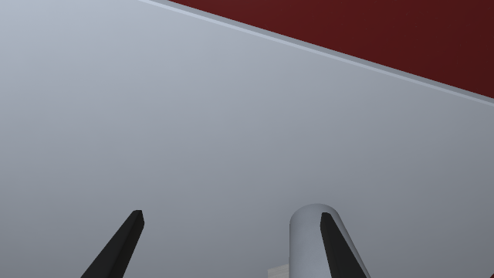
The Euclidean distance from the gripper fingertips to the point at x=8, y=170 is 27.7 centimeters.
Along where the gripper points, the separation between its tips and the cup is 8.8 centimeters.
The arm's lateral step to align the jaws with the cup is 5.8 centimeters to the right.
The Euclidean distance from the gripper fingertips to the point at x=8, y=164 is 27.3 centimeters.
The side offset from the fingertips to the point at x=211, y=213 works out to 3.3 centimeters to the left.
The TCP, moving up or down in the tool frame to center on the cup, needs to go 10.8 centimeters down.
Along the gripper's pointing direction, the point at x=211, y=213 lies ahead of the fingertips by 14.0 centimeters.
